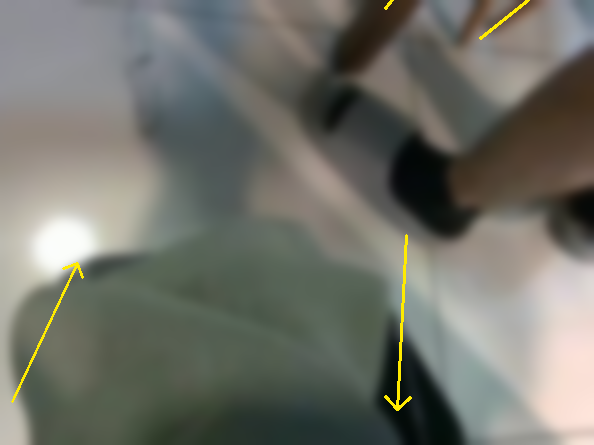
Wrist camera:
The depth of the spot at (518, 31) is 93.0 cm.
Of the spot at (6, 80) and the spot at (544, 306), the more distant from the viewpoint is the spot at (544, 306).
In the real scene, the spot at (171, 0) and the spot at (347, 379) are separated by 79.7 cm, point to point.
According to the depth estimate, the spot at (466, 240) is 81.7 cm from the camera.
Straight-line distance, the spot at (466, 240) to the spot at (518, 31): 35.8 cm.
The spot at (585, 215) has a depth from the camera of 77.3 cm.
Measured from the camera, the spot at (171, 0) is 78.6 cm away.
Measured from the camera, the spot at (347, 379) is 7.3 cm away.
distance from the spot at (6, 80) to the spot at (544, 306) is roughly 75.4 cm
